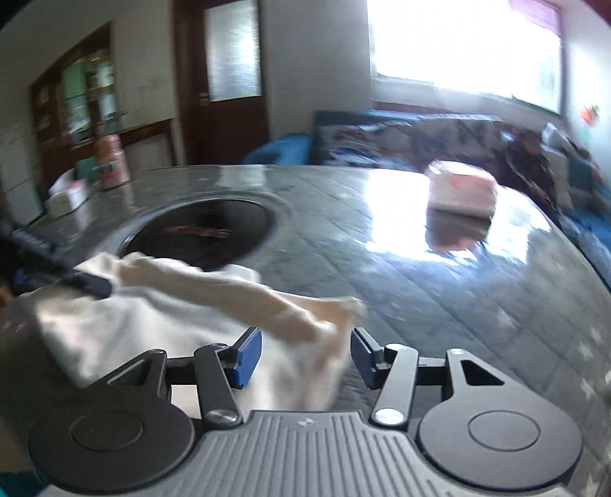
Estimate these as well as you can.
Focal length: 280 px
Which is closer to the camera if you compare point (470, 301) and point (158, 93)? Reply in plain English.
It's point (470, 301).
Report the depth value at point (525, 364). [meters] Reply in plain English.
About 0.16 m from the camera.
If you stretched a string from point (163, 164) straight to point (470, 301), how long would it be, in meters? Reply in plain English.
~2.72 m
Is point (163, 164) less than 1.8 m out from the lens? Yes or no?
No
distance from camera to point (497, 85), in meters? Reply in plain English.
Roughly 1.84 m.
Tell me how far into the scene point (85, 187) sits, measured from the camera. [meters] Reply in plain English.
Close to 0.58 m.
Does point (311, 55) sit beyond the 3 m mark from the camera? Yes or no?
No
